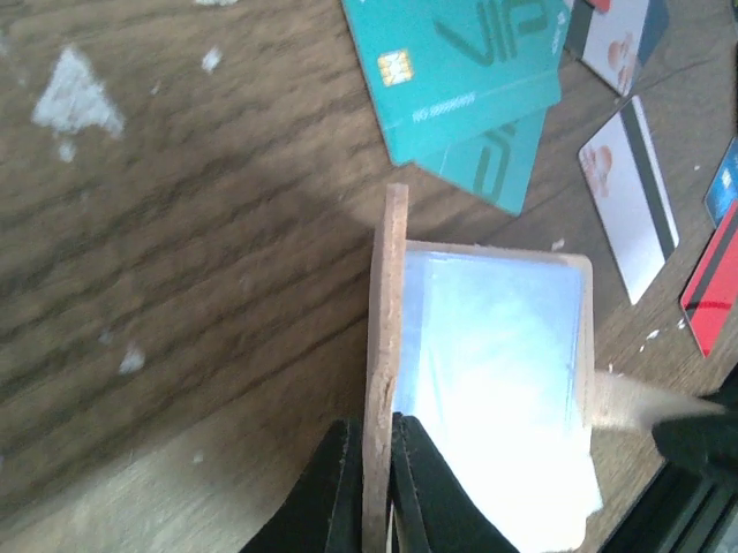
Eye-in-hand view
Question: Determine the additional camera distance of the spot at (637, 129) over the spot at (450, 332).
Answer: by 7.6 centimetres

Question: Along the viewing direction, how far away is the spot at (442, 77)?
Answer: It's 14.5 centimetres away.

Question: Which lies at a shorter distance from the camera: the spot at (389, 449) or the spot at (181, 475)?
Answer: The spot at (389, 449) is closer to the camera.

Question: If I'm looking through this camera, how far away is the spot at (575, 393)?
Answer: Somewhere near 14.9 centimetres.

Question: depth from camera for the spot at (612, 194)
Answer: Roughly 20.3 centimetres.

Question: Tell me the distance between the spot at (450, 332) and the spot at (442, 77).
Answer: Approximately 8.1 centimetres.

